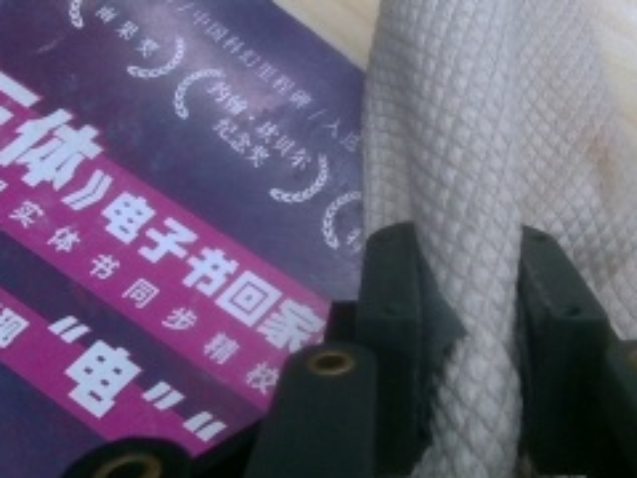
nearest pick (point (335,57), the bunched white cloth at (479,163)): The bunched white cloth at (479,163)
more distant of point (516,423) / point (598,83): Point (598,83)
est. distance point (619,142) to the bunched white cloth at (479,163): 5.8 cm
point (526,235) depth (from camera): 8.6 cm
